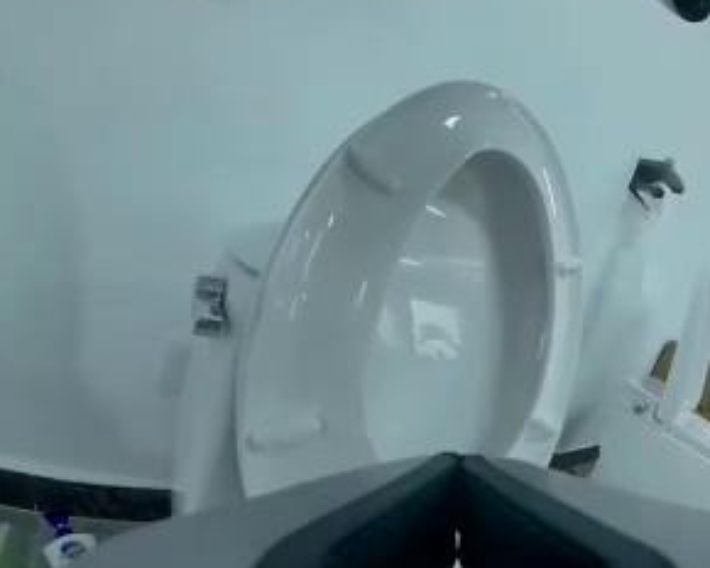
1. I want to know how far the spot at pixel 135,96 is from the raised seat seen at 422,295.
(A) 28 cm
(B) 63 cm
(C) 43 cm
(C) 43 cm
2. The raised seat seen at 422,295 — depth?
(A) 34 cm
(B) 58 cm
(A) 34 cm
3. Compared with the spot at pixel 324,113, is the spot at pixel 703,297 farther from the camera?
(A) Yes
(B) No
(A) Yes
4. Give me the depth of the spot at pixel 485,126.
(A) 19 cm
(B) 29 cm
(B) 29 cm
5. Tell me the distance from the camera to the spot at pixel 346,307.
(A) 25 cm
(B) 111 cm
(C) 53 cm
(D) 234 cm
(A) 25 cm
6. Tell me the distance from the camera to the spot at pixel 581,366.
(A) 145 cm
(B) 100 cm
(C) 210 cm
(B) 100 cm
